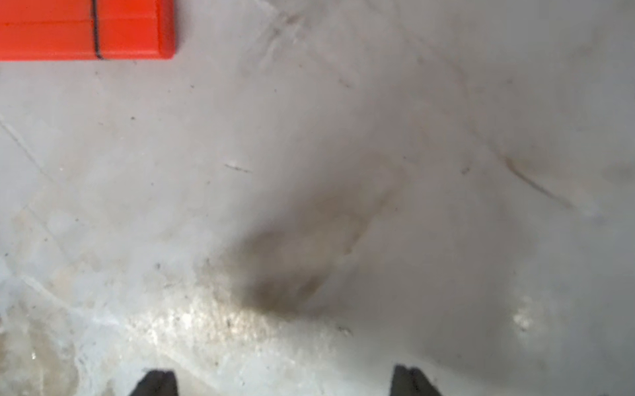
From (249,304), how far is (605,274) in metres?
0.080

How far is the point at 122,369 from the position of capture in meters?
0.130

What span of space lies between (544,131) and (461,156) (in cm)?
1.7

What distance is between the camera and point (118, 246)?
12.0 cm

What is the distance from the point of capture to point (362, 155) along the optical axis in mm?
102

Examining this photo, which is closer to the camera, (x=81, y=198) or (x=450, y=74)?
(x=450, y=74)

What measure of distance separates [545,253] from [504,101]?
0.032 metres

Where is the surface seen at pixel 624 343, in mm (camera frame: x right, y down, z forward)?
(64, 28, 103)

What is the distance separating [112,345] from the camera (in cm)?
12.9

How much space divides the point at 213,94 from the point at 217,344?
2.43 inches

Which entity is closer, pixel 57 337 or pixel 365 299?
pixel 365 299

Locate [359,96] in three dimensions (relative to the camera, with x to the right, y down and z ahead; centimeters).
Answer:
(0.9, -2.2, 9.9)

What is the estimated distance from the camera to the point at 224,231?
0.372ft

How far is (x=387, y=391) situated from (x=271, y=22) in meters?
0.087

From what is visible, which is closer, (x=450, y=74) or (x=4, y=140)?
(x=450, y=74)

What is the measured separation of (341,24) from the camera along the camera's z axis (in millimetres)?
95

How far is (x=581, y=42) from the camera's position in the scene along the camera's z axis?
8.9 centimetres

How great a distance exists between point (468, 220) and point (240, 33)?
6.5 cm

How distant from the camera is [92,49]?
99mm

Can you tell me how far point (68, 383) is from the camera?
0.136 meters

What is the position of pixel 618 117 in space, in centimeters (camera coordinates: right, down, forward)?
(5.9, -1.5, 9.1)
